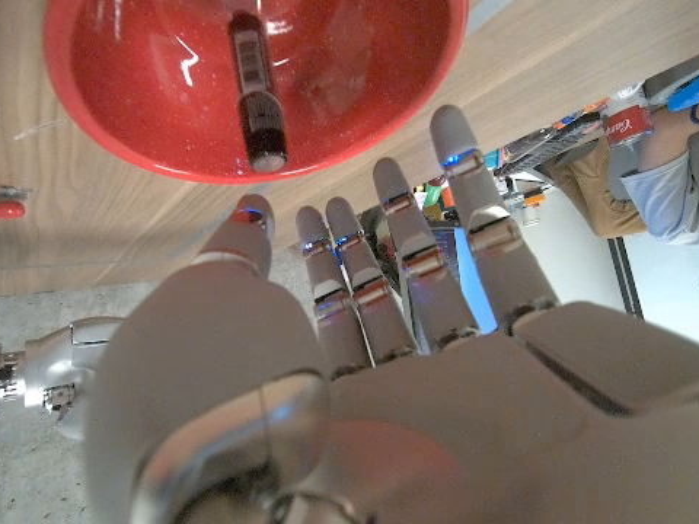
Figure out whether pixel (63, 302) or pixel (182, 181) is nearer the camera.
pixel (182, 181)

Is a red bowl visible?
yes

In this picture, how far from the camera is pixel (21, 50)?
roughly 5.7in

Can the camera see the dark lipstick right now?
yes

